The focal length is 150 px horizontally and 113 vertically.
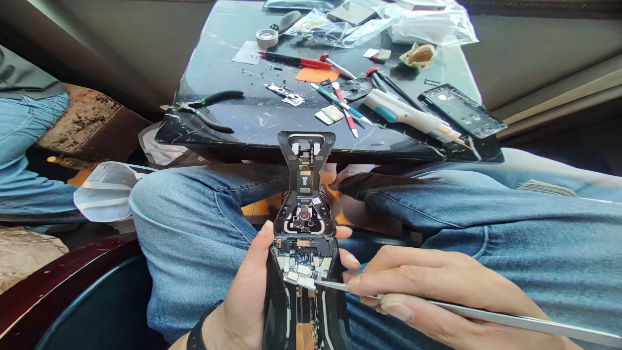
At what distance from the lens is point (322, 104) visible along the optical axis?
0.926 ft

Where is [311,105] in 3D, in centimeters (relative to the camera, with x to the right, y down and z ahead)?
(-0.1, -16.5, 27.8)

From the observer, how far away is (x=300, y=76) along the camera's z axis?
295 millimetres

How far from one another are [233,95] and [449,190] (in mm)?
438

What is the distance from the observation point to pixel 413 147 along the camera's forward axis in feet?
0.92

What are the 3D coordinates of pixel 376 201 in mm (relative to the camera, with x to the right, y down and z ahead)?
(149, 84, 393)

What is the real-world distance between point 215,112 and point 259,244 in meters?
0.28

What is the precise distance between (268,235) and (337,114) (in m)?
0.27

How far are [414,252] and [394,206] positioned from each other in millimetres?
209

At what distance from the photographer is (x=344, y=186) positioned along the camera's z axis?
1.560 ft

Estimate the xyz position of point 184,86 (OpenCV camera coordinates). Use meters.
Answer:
(-0.233, -0.216, 0.250)

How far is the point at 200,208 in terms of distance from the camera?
23.3cm

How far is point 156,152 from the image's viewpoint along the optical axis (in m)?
0.65

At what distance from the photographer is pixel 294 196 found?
181 millimetres

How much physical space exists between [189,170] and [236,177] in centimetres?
9.1

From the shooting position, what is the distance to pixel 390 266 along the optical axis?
0.455ft

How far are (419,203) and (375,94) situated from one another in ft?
0.85

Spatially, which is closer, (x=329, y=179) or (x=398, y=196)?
(x=398, y=196)

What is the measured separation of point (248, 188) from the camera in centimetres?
32.8
